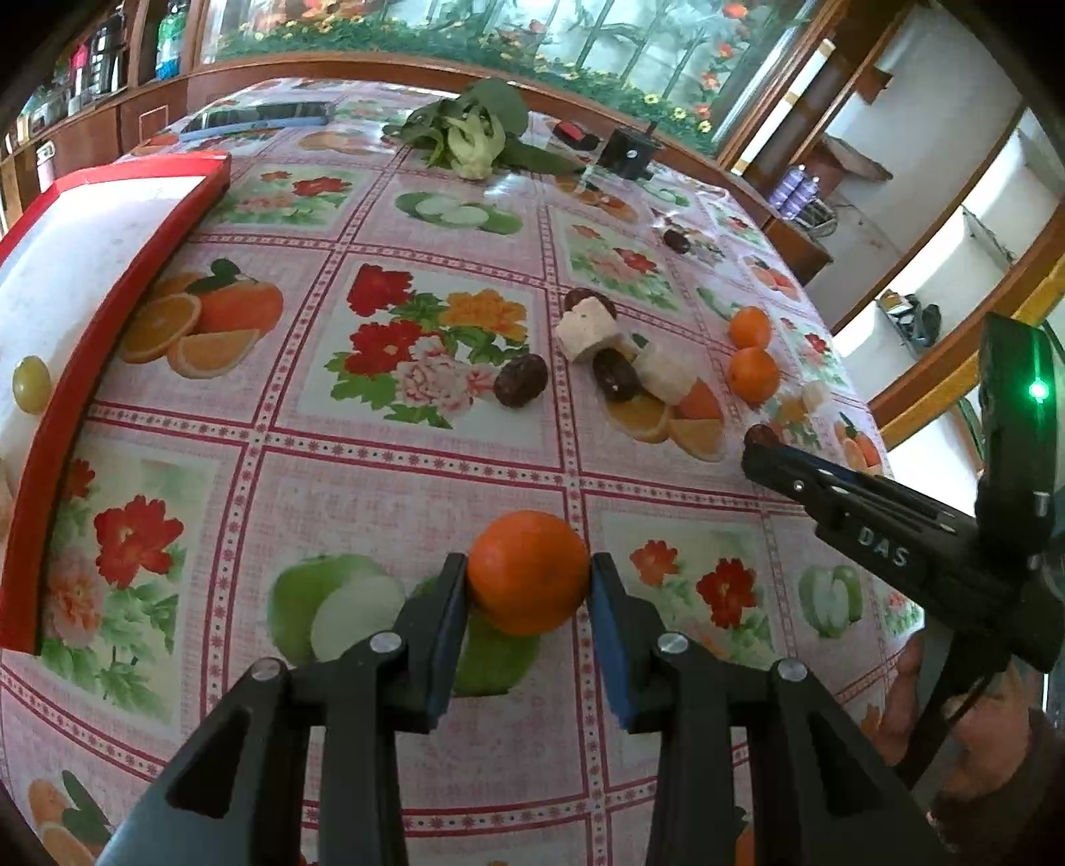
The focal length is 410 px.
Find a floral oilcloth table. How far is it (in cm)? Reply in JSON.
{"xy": [413, 480], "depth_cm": 13.8}
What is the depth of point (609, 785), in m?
0.104
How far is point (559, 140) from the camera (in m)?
0.414
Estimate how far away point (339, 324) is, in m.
0.158
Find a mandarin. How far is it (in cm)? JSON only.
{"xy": [528, 571], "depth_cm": 10.1}
